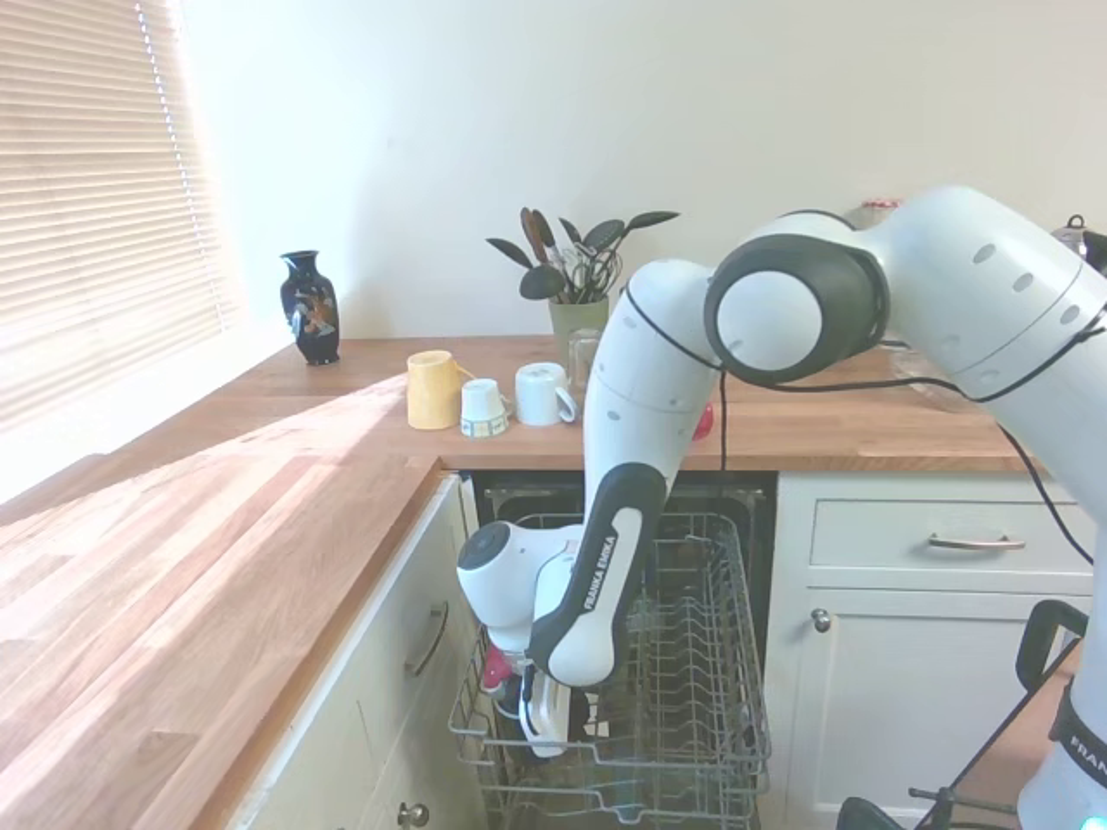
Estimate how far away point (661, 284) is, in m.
0.56
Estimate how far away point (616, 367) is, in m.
0.60
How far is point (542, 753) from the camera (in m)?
0.78
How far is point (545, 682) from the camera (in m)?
0.79
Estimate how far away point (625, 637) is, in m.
0.66
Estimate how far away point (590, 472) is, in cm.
62.5
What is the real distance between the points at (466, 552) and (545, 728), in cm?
21.7
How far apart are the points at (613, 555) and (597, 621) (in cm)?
7.3
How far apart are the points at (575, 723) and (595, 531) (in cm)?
38.0
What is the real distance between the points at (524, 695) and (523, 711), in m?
0.02
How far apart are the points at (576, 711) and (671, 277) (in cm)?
63.6
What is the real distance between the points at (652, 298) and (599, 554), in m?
0.23
